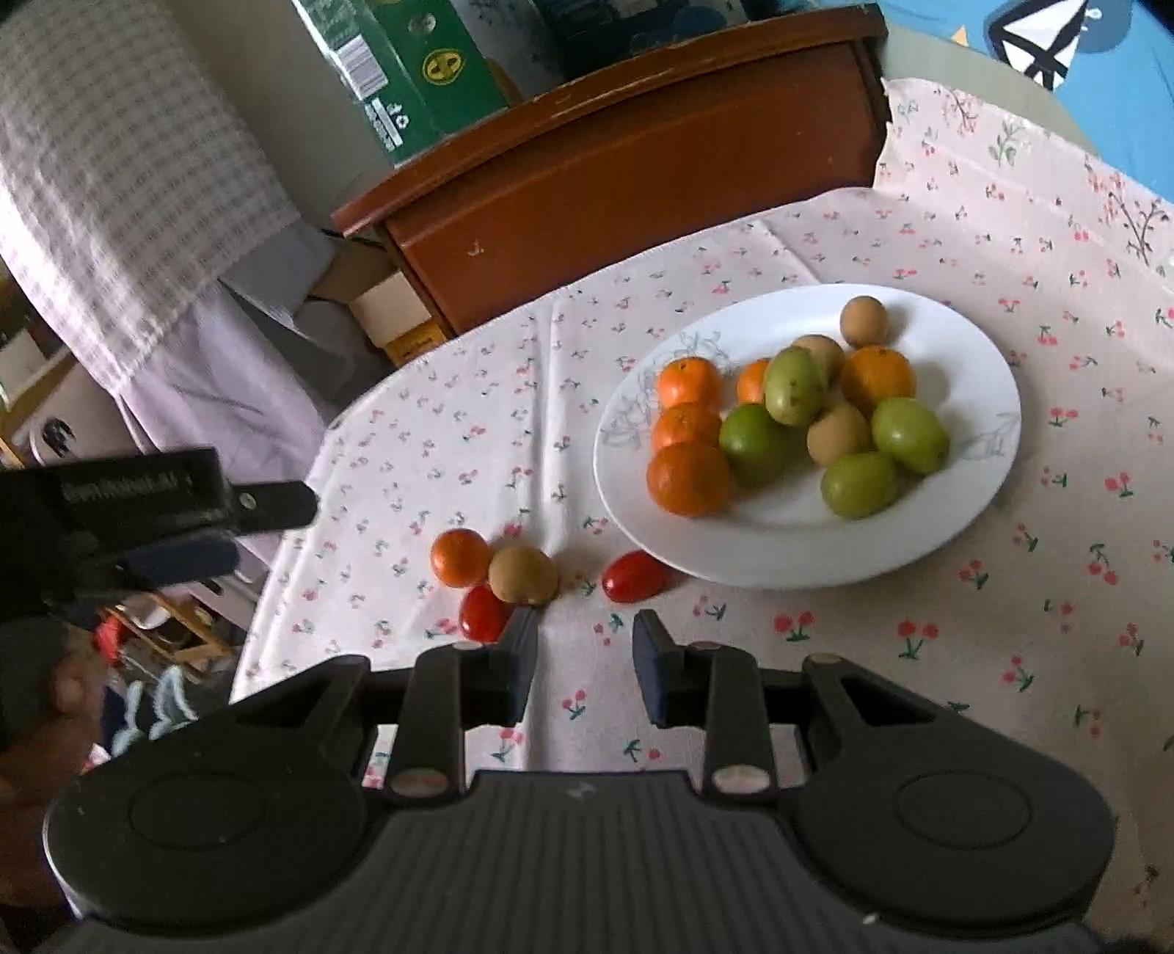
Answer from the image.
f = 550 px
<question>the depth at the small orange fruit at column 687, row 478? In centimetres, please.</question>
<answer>It's 20.0 centimetres away.</answer>
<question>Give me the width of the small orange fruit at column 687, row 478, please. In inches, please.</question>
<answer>Looks like 1.3 inches.</answer>
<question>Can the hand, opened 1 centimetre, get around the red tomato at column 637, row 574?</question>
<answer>No</answer>
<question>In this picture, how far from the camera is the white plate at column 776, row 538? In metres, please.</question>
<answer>That's 0.191 metres.</answer>
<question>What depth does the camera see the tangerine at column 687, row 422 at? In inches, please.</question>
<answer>I'd say 8.9 inches.</answer>
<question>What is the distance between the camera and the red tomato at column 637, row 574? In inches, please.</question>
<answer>About 8.1 inches.</answer>
